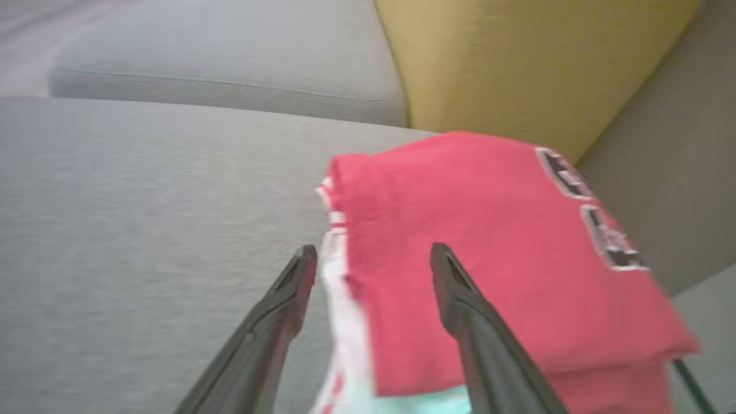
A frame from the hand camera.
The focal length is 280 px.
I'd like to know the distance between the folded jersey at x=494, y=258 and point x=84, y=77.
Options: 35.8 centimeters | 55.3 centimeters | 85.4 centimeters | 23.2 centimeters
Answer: 55.3 centimeters
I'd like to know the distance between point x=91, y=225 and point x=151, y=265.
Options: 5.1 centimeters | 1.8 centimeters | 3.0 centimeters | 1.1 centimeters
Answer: 5.1 centimeters
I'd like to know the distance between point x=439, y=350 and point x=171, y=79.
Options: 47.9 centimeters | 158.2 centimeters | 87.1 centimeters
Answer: 47.9 centimeters
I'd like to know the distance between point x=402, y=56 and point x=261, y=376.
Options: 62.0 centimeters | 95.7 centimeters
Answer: 62.0 centimeters
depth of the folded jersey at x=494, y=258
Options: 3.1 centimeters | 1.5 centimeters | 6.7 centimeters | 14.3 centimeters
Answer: 14.3 centimeters
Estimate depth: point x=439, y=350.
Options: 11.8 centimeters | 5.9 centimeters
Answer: 11.8 centimeters
